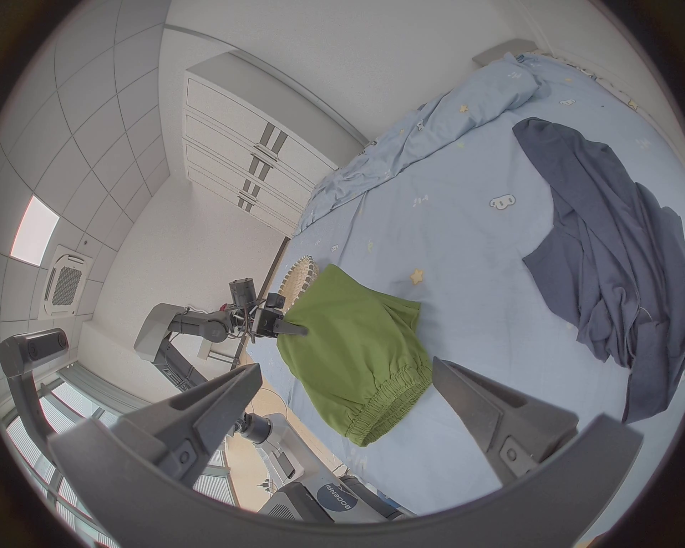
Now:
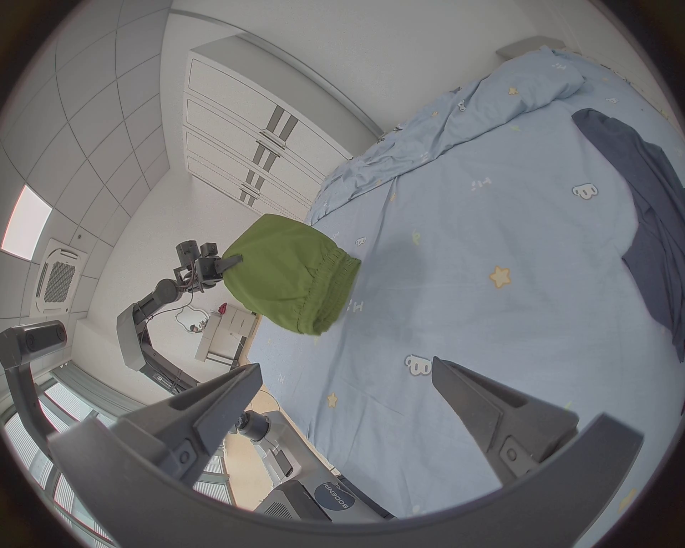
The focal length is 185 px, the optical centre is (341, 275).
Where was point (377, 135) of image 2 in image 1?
[363, 144]
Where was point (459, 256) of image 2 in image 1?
[394, 261]
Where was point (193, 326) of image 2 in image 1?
hidden
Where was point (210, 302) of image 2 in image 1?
[211, 303]
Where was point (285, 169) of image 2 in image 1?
[278, 178]
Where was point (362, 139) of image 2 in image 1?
[349, 149]
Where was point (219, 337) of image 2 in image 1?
hidden
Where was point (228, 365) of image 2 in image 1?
[229, 363]
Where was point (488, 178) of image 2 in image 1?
[427, 195]
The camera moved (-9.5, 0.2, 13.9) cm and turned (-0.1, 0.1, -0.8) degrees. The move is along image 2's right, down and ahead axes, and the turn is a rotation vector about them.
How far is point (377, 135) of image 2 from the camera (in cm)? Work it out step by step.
Same point in image 1: (363, 144)
Lens distortion: too large to triangulate
Depth ~ 141.5 cm
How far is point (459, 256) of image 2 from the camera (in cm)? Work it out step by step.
Same point in image 1: (394, 261)
Lens distortion: too large to triangulate
Depth ~ 31.9 cm
